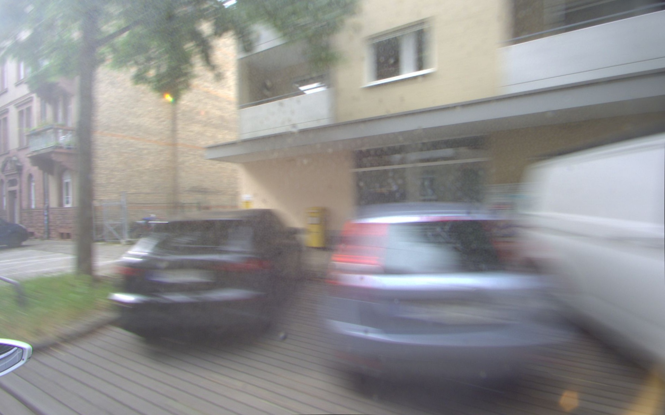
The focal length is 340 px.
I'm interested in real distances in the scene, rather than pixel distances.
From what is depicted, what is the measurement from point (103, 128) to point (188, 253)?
17075 millimetres

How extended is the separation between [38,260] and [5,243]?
226 inches

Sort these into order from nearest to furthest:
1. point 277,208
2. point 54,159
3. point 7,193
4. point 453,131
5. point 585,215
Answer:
point 585,215, point 453,131, point 277,208, point 54,159, point 7,193

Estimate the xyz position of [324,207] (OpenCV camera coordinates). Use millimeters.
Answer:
(-283, -199, 10759)

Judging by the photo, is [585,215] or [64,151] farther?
[64,151]

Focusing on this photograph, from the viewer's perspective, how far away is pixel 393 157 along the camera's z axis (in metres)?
11.7

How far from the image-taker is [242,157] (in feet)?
36.8

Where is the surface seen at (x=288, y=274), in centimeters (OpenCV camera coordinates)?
(-93, 122, 715)

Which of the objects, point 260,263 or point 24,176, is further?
point 24,176

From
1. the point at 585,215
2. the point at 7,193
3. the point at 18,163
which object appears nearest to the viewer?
the point at 585,215

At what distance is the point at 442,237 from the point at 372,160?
29.3ft

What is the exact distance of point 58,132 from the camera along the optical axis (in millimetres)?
18008

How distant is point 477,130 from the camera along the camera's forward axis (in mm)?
7939

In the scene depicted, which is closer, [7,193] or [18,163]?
[18,163]

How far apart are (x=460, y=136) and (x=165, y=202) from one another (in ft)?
55.1

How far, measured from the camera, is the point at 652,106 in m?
6.30

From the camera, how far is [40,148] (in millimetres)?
16837

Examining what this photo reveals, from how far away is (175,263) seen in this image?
333 cm

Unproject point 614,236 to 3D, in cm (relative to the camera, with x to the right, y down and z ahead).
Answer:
(237, 18, 286)

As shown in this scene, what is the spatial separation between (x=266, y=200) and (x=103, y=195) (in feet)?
33.0

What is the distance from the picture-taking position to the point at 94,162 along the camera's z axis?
6.69m

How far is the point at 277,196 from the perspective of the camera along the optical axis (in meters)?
11.8

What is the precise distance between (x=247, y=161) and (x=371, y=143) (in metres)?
5.06
